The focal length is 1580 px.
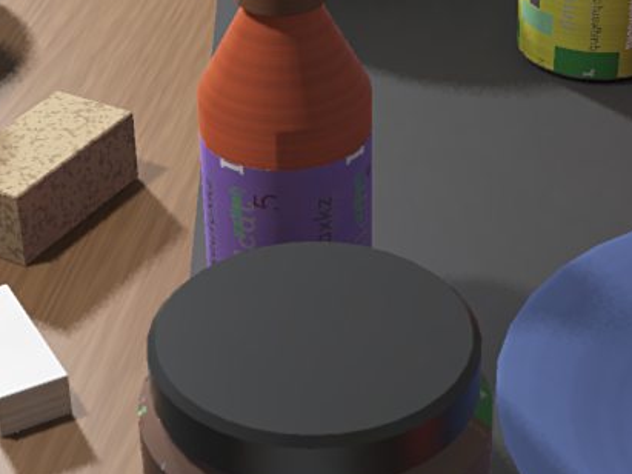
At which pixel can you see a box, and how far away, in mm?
(39, 176), 623 mm

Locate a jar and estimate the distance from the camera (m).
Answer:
(316,445), 0.326 m

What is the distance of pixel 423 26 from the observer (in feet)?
2.625

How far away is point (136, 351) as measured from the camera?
58.2cm

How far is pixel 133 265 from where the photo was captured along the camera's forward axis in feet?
2.063

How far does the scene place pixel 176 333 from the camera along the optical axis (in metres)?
0.355

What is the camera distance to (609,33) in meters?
0.728

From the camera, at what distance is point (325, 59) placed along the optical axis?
0.506 m

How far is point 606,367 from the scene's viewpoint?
556mm

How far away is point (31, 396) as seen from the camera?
1.774 feet
